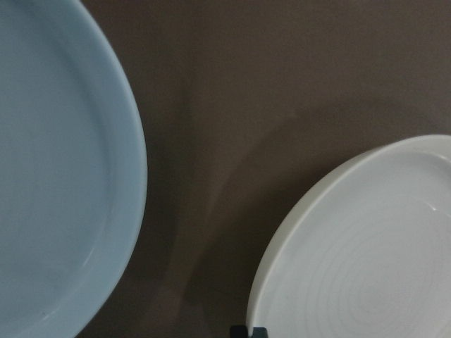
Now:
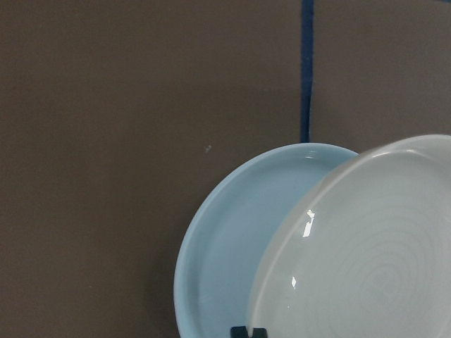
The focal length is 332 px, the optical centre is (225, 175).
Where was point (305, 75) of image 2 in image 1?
out of view
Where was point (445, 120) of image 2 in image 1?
[298, 27]
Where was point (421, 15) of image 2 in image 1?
out of view
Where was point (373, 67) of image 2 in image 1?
out of view
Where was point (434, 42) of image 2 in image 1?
out of view
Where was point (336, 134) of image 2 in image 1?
out of view
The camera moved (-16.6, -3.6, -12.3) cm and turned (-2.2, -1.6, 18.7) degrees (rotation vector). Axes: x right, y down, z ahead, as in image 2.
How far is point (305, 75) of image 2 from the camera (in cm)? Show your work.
Same point in image 1: out of view, so can't triangulate
Depth ≈ 23.0 cm
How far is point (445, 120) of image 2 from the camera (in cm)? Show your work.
Same point in image 1: (298, 27)
Lens distortion: small
Corrected for the turn = (298, 27) rotated by (2.2, 1.6, -18.7) degrees = (254, -7)
Parallax in x = 254 - 445 = -191 px
Pixels from centre = 254 - 225 = 29 px
Depth = (focal length · move right - pixels from centre · move ahead) / parallax = (332 · (-16.6) - 29 · (-12.3)) / (-191) = (-5511.2 - (-356.7)) / (-191) = -5154.5 / (-191) = 27.0 cm
